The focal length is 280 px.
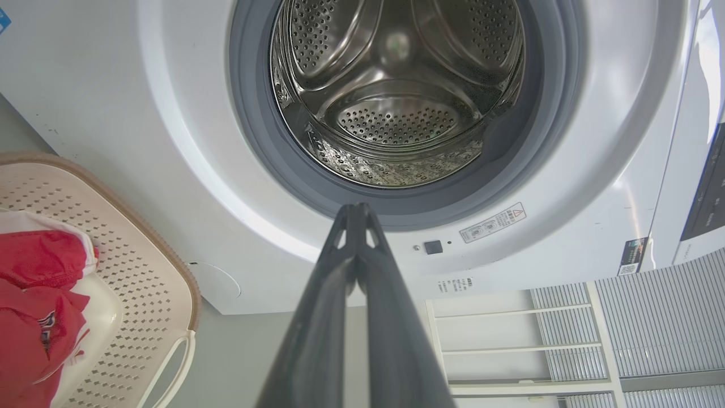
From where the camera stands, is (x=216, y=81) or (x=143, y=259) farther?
(x=143, y=259)

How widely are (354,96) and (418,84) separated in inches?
6.11

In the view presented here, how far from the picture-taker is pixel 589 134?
0.27 meters

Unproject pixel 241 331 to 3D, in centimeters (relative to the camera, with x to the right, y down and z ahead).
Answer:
(-27.9, 31.6, 64.1)

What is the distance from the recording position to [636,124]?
0.821 feet

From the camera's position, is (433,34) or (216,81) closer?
(216,81)

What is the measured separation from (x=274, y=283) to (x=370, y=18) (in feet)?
1.83

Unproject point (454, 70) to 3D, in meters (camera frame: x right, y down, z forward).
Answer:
(0.207, -0.278, 0.609)

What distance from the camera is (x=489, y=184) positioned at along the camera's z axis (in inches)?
12.73

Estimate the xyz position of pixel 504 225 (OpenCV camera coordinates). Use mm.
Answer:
(185, 38, 356)

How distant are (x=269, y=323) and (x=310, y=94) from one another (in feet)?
1.98

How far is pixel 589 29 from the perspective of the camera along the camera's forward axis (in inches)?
8.85

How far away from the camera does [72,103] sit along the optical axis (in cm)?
32.0

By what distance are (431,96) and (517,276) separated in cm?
45.1

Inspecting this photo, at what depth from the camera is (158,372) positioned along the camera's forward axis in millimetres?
350

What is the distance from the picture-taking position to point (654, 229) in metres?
0.31

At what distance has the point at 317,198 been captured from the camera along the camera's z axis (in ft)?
1.23

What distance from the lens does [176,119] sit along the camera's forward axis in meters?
0.32

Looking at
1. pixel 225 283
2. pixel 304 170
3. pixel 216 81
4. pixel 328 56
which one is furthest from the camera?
pixel 328 56

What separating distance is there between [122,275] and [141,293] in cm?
4.0

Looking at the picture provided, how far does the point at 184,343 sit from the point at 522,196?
52.5cm

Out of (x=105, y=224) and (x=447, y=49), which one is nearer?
(x=105, y=224)

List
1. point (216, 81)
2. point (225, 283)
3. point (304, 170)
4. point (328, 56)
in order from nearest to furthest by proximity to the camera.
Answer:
point (216, 81)
point (304, 170)
point (225, 283)
point (328, 56)
